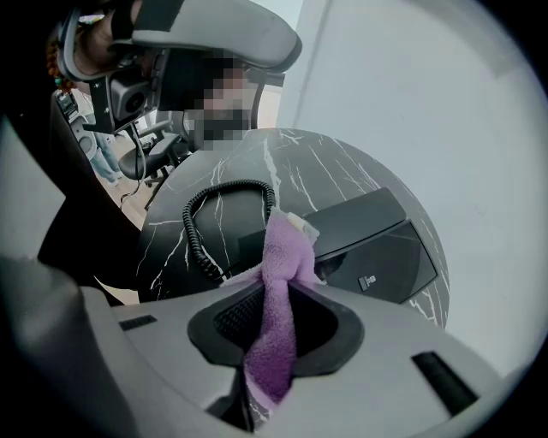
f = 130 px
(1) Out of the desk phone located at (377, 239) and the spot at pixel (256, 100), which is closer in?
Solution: desk phone located at (377, 239)
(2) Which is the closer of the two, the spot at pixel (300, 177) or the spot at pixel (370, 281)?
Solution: spot at pixel (370, 281)
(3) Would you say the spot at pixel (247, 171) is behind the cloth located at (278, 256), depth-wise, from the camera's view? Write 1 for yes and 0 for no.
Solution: 1
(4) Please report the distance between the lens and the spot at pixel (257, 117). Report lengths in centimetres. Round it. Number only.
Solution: 73
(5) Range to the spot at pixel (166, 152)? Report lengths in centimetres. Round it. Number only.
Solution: 44
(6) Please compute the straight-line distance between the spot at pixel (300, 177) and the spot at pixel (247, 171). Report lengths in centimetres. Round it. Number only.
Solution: 12
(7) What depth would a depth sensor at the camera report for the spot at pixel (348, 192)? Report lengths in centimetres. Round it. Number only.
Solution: 28
